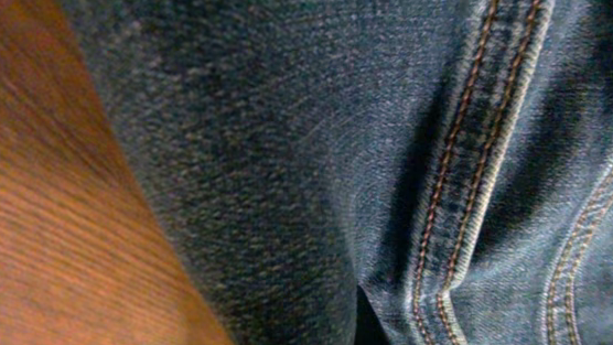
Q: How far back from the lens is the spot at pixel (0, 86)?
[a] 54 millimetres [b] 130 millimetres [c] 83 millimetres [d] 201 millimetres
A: c
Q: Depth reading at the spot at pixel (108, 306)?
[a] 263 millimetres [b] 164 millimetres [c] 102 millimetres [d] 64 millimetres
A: c
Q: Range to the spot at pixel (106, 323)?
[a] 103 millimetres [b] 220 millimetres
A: a
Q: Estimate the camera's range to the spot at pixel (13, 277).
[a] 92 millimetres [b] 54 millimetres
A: a
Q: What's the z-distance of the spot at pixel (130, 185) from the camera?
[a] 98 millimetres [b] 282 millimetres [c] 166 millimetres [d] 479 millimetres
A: a
